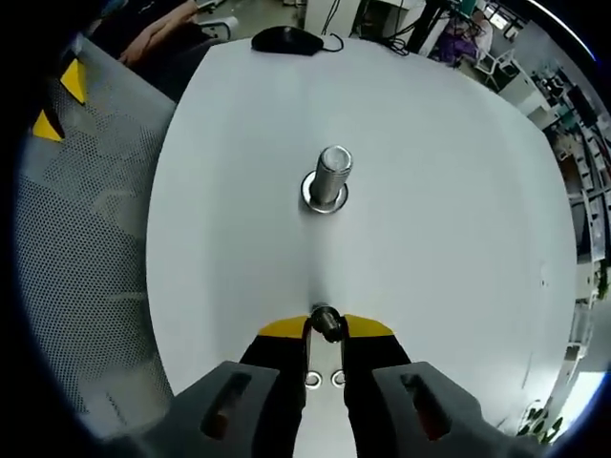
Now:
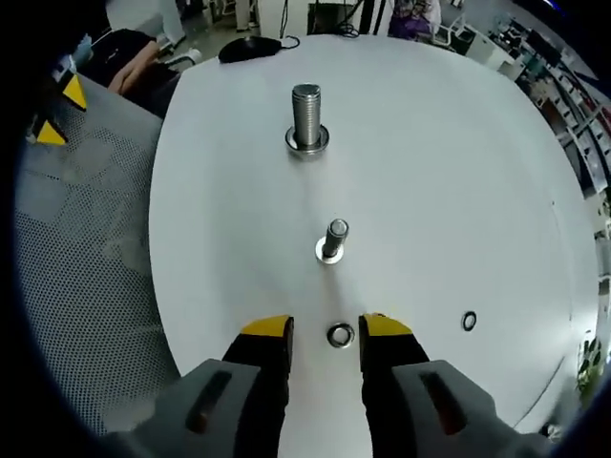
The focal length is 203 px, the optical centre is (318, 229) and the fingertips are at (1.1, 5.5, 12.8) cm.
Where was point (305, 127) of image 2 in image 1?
[325, 190]
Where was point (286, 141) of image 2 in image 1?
[301, 189]
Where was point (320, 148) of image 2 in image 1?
[334, 208]
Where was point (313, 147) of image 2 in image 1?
[328, 206]
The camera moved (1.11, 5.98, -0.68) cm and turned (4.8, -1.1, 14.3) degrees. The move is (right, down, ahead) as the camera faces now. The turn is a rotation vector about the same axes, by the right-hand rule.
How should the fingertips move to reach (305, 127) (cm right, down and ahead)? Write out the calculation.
Match in image 1: (325, 190)
Lens distortion: too large to triangulate
Estimated depth ≈ 13.5 cm
Right of the camera ≈ -0.9 cm
Down from the camera ≈ -7.5 cm
From the fingertips = (right, down, depth) - fingertips = (-0.9, -7.5, 13.5) - (1.1, 5.5, 12.8) = (-2.0, -13.0, 0.7) cm
If I closed now, would that point be between the fingertips? no
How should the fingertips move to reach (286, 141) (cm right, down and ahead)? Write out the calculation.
Match in image 1: (301, 189)
Lens distortion: too large to triangulate
Estimated depth ≈ 15.4 cm
Right of the camera ≈ -2.6 cm
Down from the camera ≈ -7.2 cm
From the fingertips = (right, down, depth) - fingertips = (-2.6, -7.2, 15.4) - (1.1, 5.5, 12.8) = (-3.7, -12.7, 2.6) cm
If I closed now, would that point be between the fingertips? no
